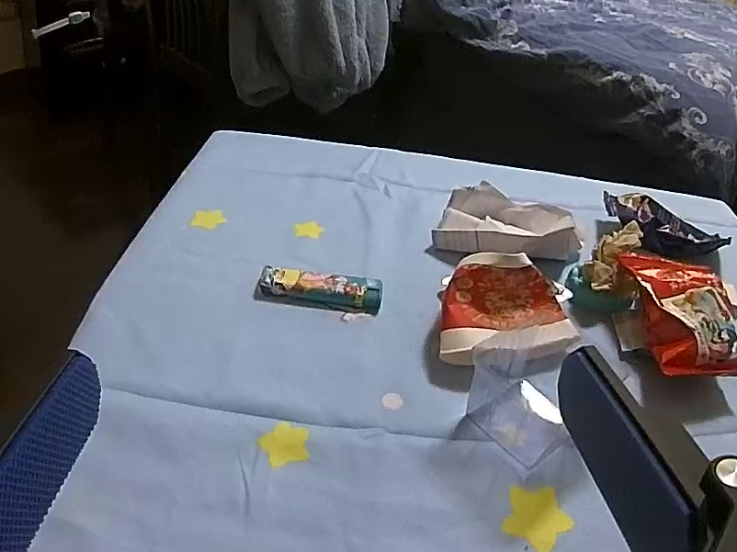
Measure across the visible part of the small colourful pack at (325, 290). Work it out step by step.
Real size ≈ 8.1 cm
Opposite edges: (258, 282), (382, 298)
Size in pixels = √((382 - 258)² + (298 - 282)²) = 125 px
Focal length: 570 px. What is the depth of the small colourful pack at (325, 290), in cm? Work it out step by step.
Distance from the camera = focal length × real size / size in pixels = 570 × 8.1 / 125 = 36.9 cm
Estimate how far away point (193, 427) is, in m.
0.271
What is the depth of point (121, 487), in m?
0.234
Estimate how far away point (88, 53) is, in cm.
169.7
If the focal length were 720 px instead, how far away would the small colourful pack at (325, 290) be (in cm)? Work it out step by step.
Distance from the camera = focal length × real size / size in pixels = 720 × 8.1 / 125 = 46.7 cm
